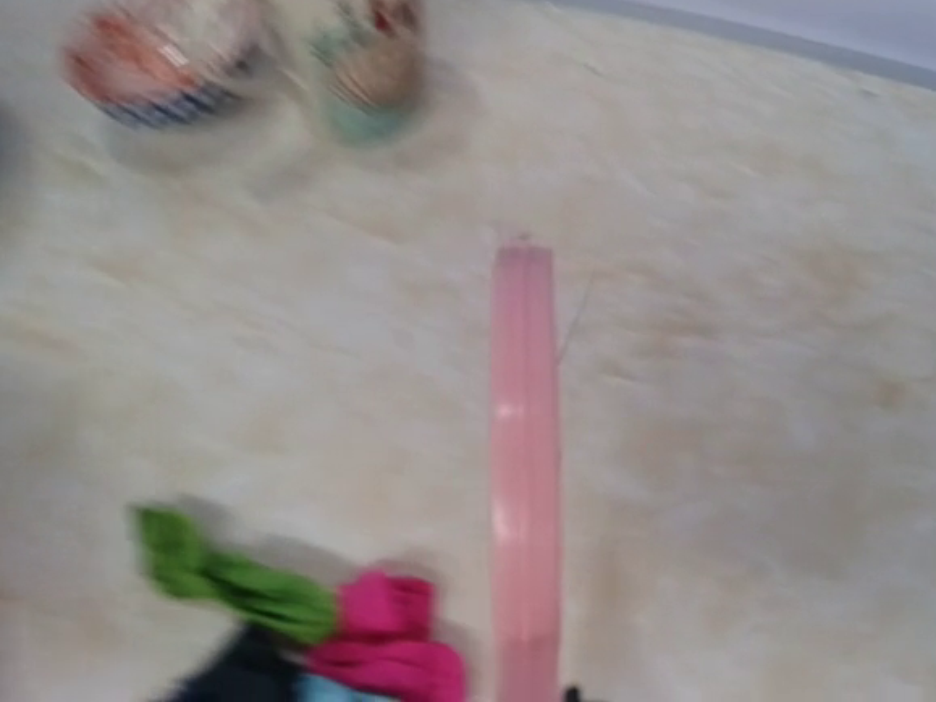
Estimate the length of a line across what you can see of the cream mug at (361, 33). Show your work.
Physical size ≈ 7.8 cm
Endpoints: (272, 33), (422, 33)
Size in pixels = 422 − 272 = 150 px
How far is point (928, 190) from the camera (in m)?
0.451
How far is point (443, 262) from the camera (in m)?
0.421
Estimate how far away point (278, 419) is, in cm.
37.2
